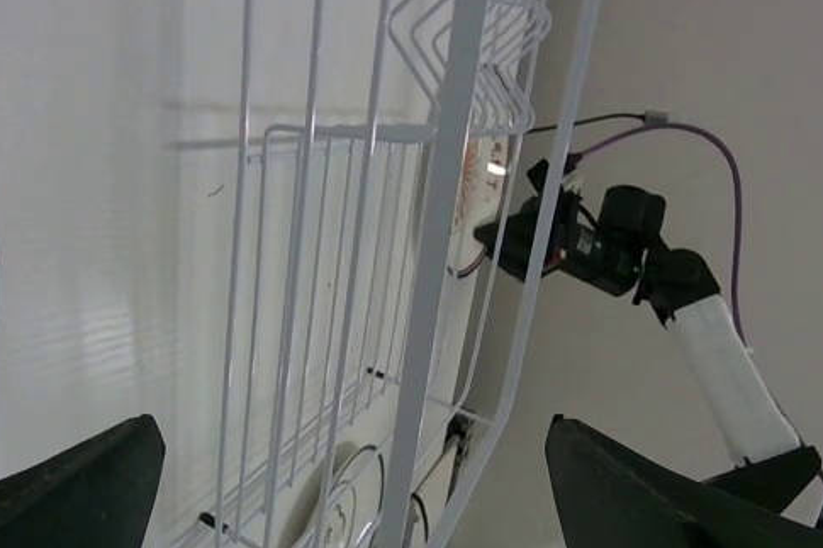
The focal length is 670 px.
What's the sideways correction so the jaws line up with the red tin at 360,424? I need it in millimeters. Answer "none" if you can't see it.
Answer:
none
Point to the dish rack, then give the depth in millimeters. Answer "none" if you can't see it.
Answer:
391,280, 547 mm
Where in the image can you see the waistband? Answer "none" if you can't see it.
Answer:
none
